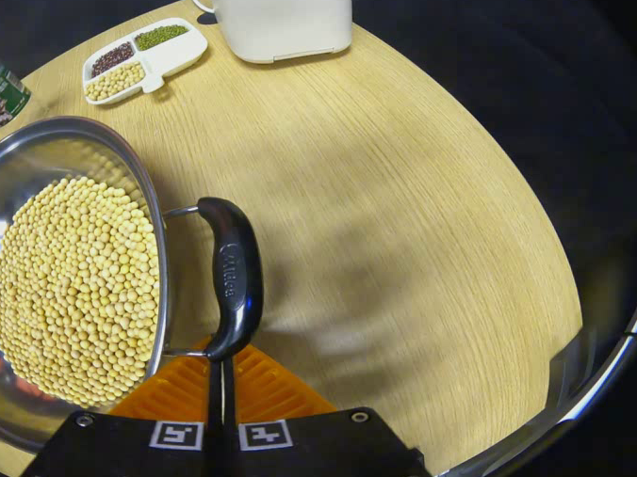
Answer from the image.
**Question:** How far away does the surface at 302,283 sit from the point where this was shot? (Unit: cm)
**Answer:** 18.0 cm

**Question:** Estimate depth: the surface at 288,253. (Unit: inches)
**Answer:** 7.3 in

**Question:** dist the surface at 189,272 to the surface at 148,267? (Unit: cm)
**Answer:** 2.6 cm

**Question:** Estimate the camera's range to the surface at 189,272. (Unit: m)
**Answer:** 0.177 m

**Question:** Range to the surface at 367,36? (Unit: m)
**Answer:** 0.277 m

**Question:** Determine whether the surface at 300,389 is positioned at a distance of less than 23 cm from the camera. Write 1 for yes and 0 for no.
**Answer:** 1

